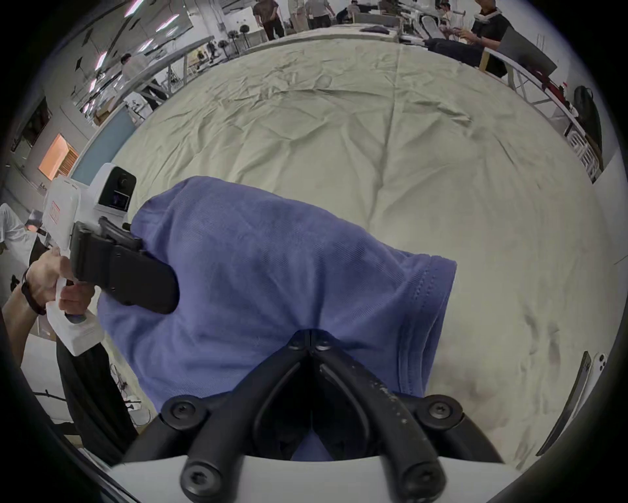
- How far back from the lens is the shirt near (x=271, y=266) in centimetres?
= 10.3
- Which of these two is further from the camera: pixel (x=168, y=222), pixel (x=227, y=150)?
= pixel (x=227, y=150)
- How much extra distance from the camera does pixel (x=368, y=187) have compared with pixel (x=275, y=320) in centimetres?
= 3.3
- Give me the range from the camera to pixel (x=297, y=149). Give it in centimetres.
= 15.7
- Estimate the real-world distance between pixel (x=227, y=150) and the shirt near (x=271, y=266). Give it in centimetres.
= 16.4
